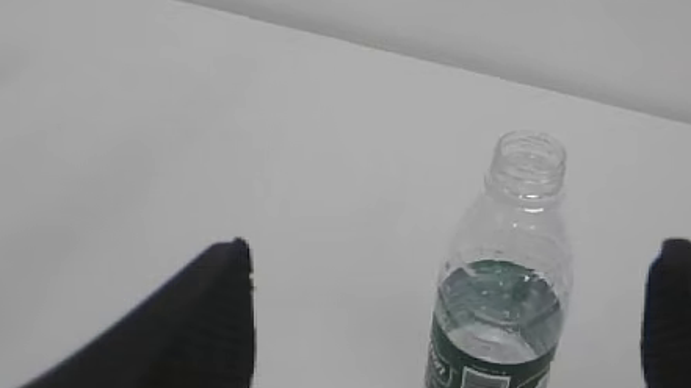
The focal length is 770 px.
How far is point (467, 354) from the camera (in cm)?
33.7
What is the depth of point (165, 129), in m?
0.572
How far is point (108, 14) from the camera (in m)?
0.703
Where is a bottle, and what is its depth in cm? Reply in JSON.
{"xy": [503, 288], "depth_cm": 32.1}
